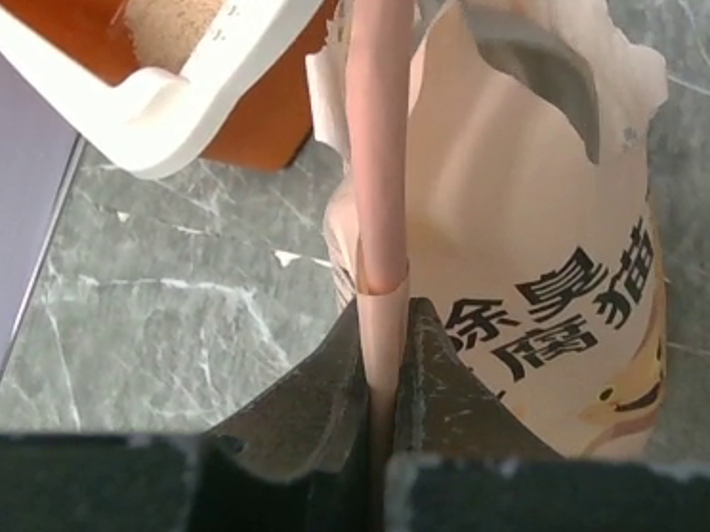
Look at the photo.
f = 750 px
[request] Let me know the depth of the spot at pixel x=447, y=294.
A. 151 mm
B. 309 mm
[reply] A.
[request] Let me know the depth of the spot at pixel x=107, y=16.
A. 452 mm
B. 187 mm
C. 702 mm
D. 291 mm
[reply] C.
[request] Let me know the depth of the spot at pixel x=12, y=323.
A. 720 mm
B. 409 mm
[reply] A.
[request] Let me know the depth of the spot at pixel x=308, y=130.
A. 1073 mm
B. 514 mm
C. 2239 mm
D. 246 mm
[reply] B.
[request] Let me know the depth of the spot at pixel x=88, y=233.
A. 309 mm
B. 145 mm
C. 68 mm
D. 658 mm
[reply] D.
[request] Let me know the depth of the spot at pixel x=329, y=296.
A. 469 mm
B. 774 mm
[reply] A.
